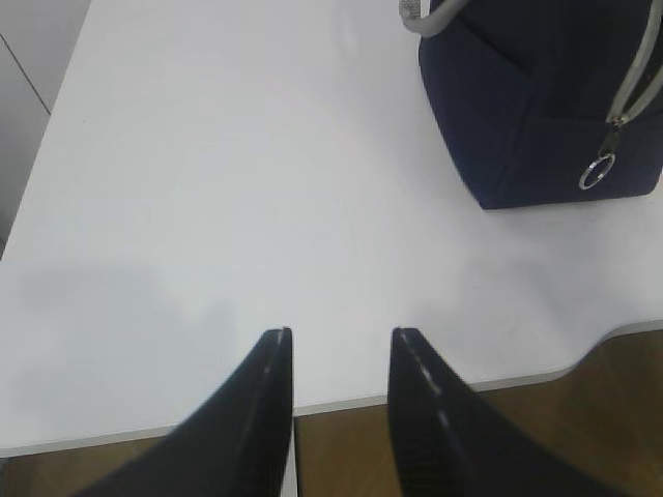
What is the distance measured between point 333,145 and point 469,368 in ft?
0.753

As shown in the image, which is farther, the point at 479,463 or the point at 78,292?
the point at 78,292

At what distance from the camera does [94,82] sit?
0.526 metres

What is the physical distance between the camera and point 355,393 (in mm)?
321

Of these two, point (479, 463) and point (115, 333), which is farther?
point (115, 333)

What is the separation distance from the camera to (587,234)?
0.382m

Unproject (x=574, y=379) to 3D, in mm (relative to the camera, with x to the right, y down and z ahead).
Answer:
(157, 96, 333)

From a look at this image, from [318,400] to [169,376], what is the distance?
0.097m

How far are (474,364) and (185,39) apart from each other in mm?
462

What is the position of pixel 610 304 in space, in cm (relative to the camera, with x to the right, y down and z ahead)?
(18.9, 5.0, 34.8)

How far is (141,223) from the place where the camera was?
40.8 centimetres

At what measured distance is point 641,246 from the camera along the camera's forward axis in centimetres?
37.4

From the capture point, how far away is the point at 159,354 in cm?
33.8

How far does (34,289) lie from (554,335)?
36.4cm

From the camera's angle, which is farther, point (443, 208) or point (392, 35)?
point (392, 35)

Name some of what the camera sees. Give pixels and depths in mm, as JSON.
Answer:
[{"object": "lunch bag", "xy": [539, 93], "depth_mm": 324}]

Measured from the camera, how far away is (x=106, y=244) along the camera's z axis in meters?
0.395

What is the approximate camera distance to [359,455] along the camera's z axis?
0.985ft
